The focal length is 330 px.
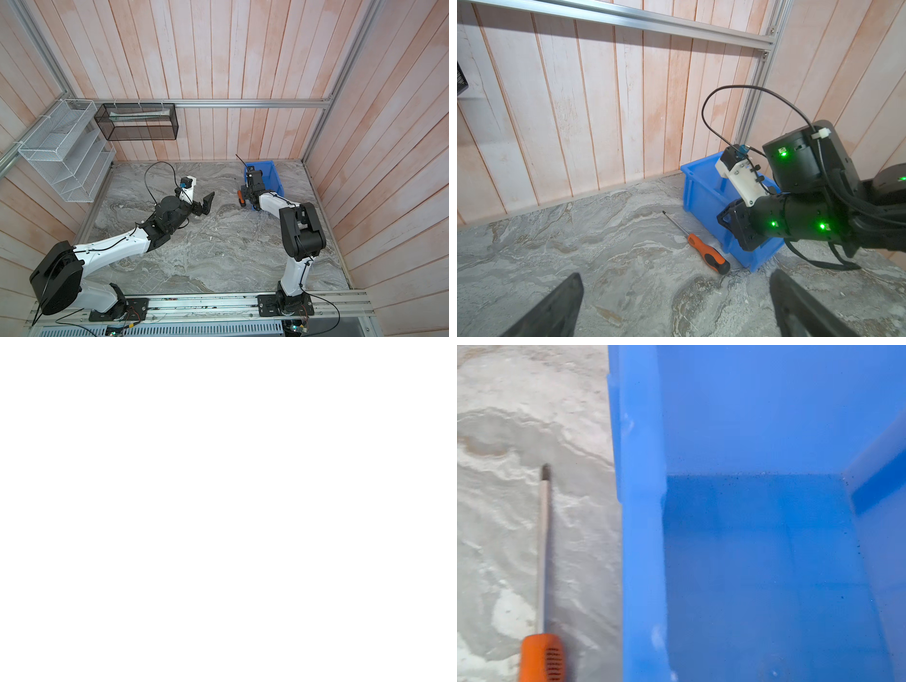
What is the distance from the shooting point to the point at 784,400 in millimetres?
165

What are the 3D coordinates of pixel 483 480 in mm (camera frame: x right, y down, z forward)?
(-120, -19, 186)

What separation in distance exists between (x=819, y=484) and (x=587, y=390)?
0.16 m

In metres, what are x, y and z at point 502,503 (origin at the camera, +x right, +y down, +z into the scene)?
(-0.107, -0.006, 0.182)

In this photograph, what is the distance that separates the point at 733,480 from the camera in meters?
0.21

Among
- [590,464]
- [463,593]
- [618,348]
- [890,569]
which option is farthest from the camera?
[590,464]

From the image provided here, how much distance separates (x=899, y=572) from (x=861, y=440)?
0.07 m

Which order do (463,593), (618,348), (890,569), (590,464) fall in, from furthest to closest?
1. (590,464)
2. (890,569)
3. (463,593)
4. (618,348)

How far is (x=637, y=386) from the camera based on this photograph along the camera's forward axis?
8.6 cm

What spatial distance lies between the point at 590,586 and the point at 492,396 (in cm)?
14.1

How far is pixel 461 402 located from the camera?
20.6 cm

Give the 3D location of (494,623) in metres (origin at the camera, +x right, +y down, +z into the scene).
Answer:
(-0.098, 0.054, 0.153)

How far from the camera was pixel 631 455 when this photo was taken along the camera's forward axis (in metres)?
0.08

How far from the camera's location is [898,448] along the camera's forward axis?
17.9 cm

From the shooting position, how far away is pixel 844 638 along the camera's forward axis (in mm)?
177

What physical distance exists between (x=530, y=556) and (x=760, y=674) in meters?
0.14

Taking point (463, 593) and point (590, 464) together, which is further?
point (590, 464)

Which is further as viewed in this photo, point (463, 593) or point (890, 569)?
point (890, 569)

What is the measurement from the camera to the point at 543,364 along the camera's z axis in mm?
231

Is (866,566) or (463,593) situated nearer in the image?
(463,593)

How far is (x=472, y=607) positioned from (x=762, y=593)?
0.16m

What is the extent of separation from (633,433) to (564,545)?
118 mm

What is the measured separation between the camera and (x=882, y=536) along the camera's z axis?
0.609 ft
